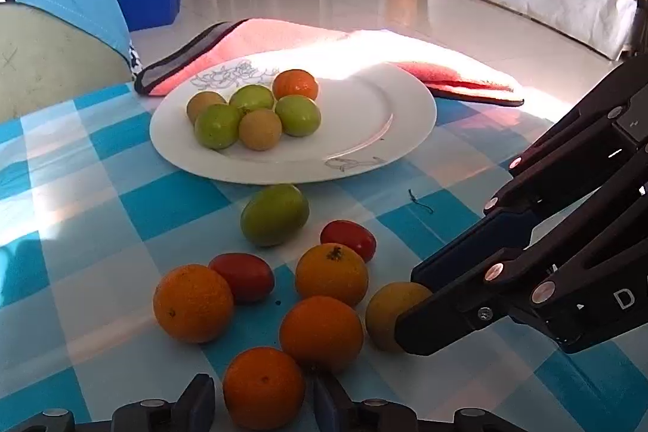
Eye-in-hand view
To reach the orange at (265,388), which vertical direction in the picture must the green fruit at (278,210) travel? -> Down.
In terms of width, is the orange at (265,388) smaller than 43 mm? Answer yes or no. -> Yes.
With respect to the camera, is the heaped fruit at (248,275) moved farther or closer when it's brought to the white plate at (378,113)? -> Farther.
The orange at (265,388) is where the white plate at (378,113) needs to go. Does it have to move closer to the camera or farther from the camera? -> Closer.
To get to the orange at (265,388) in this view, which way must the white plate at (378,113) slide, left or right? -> Left.
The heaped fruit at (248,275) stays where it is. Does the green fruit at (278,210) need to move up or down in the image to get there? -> Down.
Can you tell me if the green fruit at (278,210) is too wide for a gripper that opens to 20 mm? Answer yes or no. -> Yes.
